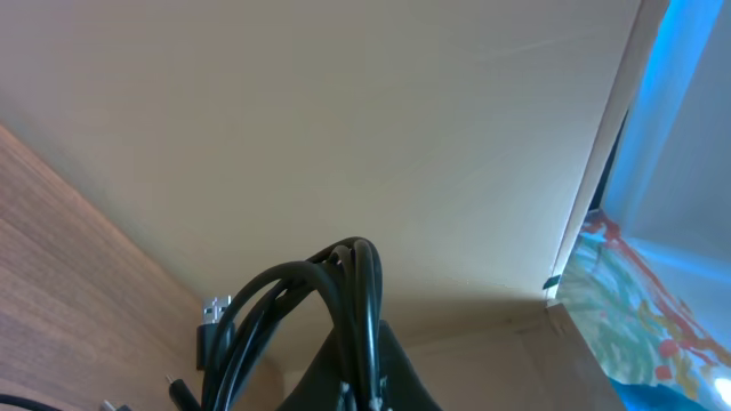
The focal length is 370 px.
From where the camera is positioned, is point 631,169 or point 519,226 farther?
point 631,169

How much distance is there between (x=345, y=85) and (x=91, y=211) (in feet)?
1.27

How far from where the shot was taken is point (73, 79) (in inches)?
15.79

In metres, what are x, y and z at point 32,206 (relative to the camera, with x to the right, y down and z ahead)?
(-0.382, 0.000, 0.420)

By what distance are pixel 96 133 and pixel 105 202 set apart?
11.6cm

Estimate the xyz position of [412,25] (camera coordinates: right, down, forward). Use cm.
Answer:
(5.3, -20.4, 41.6)

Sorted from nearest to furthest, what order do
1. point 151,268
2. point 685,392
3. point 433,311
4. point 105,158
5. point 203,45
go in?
point 203,45
point 105,158
point 151,268
point 433,311
point 685,392

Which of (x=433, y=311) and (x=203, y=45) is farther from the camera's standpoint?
(x=433, y=311)

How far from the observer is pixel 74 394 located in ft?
1.36

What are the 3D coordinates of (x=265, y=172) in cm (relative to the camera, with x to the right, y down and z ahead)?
(-14.4, -4.8, 53.0)

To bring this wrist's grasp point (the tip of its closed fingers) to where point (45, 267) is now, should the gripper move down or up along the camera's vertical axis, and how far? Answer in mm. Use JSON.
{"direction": "down", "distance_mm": 36}

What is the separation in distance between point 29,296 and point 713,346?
306.6cm

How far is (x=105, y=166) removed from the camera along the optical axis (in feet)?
1.58

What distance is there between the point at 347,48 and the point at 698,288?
3.05 metres

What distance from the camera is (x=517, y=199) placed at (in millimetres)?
662

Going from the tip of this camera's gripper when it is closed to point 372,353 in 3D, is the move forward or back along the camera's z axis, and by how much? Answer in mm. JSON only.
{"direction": "back", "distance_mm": 22}

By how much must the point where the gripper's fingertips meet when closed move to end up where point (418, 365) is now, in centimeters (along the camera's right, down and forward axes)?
(13.8, 38.4, 87.2)

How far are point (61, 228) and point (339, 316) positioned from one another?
515 mm

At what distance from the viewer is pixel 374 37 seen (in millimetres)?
419

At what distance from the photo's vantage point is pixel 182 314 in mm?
638

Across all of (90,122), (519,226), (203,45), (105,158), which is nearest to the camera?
(203,45)

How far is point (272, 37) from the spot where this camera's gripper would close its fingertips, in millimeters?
390

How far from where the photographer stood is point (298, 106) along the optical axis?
1.527 feet

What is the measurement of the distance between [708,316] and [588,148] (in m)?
2.54

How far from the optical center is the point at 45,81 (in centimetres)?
39.8

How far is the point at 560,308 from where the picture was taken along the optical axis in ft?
3.17
